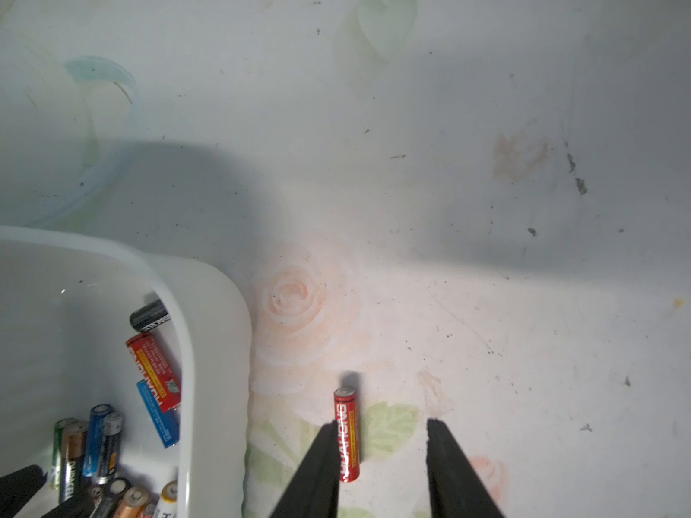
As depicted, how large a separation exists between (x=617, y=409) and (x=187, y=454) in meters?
0.21

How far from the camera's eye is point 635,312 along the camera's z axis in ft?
0.46

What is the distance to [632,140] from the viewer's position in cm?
13.9

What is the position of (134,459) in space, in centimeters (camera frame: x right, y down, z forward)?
(-14.5, 13.0, 21.4)

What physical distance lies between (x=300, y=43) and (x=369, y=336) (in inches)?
6.62

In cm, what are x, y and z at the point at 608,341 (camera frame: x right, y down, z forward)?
(14.4, 4.2, 14.5)

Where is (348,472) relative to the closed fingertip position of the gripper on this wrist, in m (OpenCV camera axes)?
(-0.007, 0.063, 0.073)

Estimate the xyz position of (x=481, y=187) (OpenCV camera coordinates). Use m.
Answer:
(0.077, -0.037, 0.157)

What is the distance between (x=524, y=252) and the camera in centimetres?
15.3

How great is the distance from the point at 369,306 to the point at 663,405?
0.550 feet

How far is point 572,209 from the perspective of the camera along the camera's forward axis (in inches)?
5.78

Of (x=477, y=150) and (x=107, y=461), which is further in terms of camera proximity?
(x=107, y=461)

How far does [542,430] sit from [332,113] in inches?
8.26

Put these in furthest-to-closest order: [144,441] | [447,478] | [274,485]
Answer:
[144,441], [274,485], [447,478]

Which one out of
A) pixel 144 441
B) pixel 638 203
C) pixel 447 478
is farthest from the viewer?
pixel 144 441

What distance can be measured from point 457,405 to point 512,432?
0.03 m

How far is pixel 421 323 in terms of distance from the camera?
167 mm

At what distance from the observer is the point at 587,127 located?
144 mm

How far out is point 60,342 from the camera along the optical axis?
22.5 cm

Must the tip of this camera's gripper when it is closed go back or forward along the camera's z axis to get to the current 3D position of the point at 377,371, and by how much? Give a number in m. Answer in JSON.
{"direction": "forward", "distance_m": 0.080}

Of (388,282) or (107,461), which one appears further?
(107,461)

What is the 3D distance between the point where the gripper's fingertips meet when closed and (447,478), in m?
0.03

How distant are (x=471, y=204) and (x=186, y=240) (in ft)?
0.59

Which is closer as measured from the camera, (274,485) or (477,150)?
(477,150)

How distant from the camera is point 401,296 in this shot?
16.9 cm

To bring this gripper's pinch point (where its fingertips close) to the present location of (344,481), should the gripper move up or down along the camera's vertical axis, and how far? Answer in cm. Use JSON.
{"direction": "down", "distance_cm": 6.8}

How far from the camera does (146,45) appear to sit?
0.661 feet
